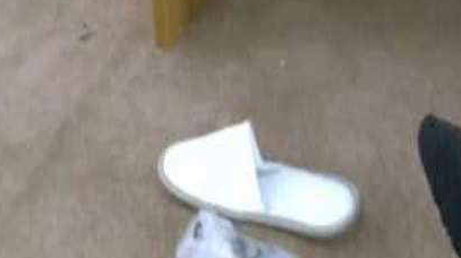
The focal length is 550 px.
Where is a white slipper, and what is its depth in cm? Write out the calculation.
Position in the image: (218, 171)
Edge pixels: (167, 147), (358, 206)
Size in pixels = √((358 - 167)² + (206 - 147)²) = 200 px
True size ≈ 26.0 cm
Depth = focal length × true size / size in pixels = 550 × 26.0 / 200 = 71.5 cm
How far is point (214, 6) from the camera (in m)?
1.13
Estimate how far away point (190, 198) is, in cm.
72.4
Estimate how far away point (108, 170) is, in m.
0.81
